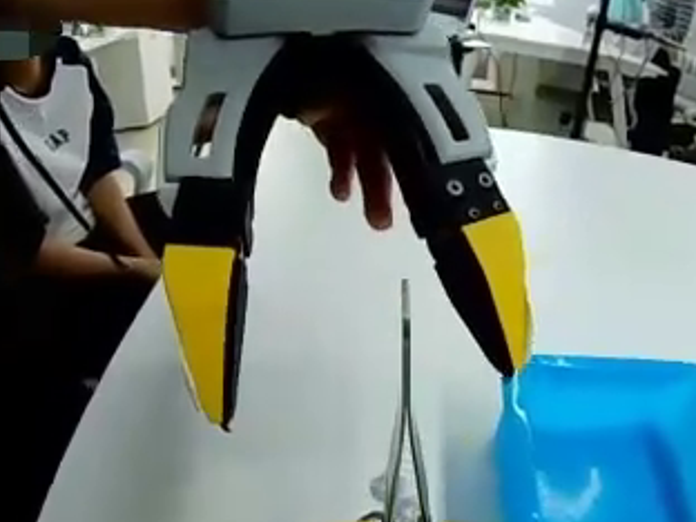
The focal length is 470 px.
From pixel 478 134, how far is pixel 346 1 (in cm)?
6.4

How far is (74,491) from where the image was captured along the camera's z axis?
19.9 centimetres

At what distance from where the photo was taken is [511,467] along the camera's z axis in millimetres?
181

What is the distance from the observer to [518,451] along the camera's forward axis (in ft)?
0.559

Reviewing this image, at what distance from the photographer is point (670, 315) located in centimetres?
30.6

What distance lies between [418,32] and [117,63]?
3.294 metres

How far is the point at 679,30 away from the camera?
148.5 cm

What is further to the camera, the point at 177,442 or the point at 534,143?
the point at 534,143

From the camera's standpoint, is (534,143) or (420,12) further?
(534,143)

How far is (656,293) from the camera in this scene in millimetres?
331

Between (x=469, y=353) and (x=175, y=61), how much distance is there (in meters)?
4.093

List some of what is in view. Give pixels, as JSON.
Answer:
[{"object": "tweezers", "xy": [409, 404]}]

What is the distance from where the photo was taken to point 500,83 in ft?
9.637

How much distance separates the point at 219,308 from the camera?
0.123m

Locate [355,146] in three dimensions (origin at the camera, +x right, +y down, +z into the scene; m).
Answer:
(0.003, -0.052, 0.208)

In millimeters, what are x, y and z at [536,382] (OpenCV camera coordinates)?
(90, 58, 208)

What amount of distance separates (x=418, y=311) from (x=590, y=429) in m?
0.139

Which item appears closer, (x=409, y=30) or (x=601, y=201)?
(x=409, y=30)
